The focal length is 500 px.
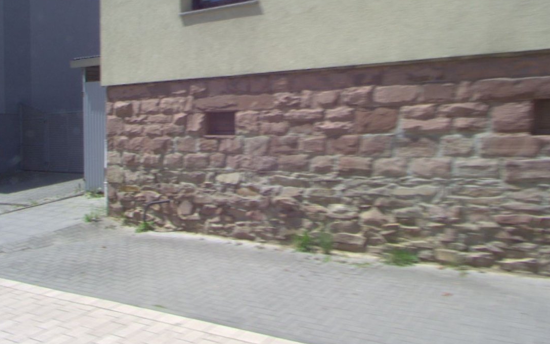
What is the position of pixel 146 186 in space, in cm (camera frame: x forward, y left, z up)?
(729, 189, -20)

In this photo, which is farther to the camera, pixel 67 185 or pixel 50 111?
pixel 50 111

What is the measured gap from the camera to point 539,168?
4840mm

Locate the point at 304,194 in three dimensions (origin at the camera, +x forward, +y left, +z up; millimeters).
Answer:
(6062, -343, -261)

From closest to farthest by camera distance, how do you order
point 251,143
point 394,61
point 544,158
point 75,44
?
point 544,158 → point 394,61 → point 251,143 → point 75,44

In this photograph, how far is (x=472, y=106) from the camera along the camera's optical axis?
5067mm

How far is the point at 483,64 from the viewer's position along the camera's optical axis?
16.4ft

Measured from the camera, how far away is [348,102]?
5.69 meters

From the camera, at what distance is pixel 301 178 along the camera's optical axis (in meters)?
6.07

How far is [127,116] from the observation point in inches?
289

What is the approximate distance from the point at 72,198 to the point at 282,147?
501cm

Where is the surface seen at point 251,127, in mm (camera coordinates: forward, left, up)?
(6300, 297, 544)

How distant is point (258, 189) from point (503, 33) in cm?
317

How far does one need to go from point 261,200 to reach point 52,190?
5.91 metres

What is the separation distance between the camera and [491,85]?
496 centimetres

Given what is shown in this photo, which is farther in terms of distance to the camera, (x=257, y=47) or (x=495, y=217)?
(x=257, y=47)

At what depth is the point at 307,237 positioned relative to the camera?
19.7 ft

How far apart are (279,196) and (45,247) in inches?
121

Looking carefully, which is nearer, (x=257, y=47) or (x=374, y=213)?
(x=374, y=213)

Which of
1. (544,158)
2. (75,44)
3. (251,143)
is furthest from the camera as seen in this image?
(75,44)

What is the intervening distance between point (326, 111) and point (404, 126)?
35.8 inches

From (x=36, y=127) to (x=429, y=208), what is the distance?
37.6 ft

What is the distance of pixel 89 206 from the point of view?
8297mm
